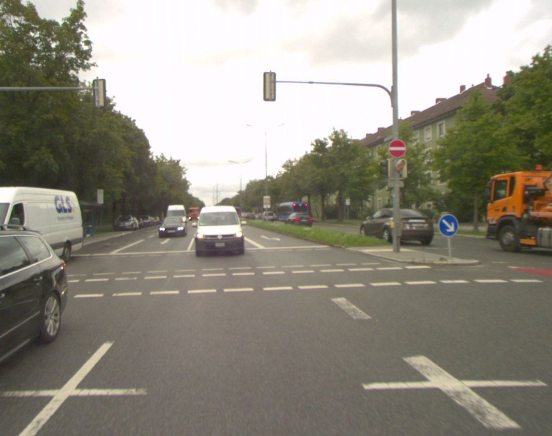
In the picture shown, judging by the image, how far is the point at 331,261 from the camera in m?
13.9

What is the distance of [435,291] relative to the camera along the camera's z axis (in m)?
9.01

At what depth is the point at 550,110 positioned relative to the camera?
74.1ft

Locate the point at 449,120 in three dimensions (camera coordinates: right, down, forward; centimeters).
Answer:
(1977, -1140, 5479)

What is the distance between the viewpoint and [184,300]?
8270mm

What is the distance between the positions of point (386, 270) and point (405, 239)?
22.5 feet

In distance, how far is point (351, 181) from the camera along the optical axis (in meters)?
49.7

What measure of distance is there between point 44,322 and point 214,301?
3.63 meters

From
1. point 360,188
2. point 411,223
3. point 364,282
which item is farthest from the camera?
point 360,188

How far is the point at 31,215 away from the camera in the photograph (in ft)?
39.3

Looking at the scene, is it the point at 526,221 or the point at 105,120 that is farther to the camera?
the point at 105,120

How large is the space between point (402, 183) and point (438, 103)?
33134 mm

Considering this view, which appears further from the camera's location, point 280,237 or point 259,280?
point 280,237

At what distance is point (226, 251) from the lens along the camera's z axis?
1789 cm

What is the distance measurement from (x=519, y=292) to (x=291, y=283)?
4.33 metres

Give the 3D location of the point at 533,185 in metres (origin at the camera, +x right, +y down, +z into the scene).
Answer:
(8.32, -1.07, 15.82)

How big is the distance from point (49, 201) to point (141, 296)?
7.11 meters

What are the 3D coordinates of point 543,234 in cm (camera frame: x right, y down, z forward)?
(836, 53, 1536)

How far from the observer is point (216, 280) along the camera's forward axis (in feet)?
34.6

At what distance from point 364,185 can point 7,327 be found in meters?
46.9

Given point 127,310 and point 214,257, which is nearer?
point 127,310

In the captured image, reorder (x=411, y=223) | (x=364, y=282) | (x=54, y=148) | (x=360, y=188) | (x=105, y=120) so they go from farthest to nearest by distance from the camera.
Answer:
(x=360, y=188) > (x=105, y=120) > (x=54, y=148) > (x=411, y=223) > (x=364, y=282)

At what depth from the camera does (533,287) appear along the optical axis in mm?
9751
